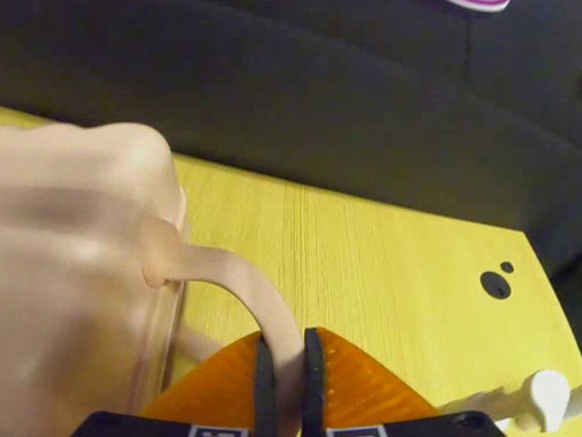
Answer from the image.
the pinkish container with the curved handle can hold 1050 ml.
<question>The spot at pixel (224, 92) is further than the spot at pixel (217, 409) by how much? No need to be exact. Write numbers in words.</question>
<answer>twenty-seven centimetres</answer>
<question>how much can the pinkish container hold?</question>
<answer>1050 ml</answer>
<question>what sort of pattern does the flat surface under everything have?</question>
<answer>it has a fine, streaky wood grain running along it.</answer>
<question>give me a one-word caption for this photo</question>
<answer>gripping</answer>
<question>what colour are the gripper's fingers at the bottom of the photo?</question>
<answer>orange and black</answer>
<question>Relative to the spot at pixel (400, 137), how far back does the spot at pixel (496, 190) sit? No need to be exact. Write numbers in words.</question>
<answer>eight centimetres</answer>
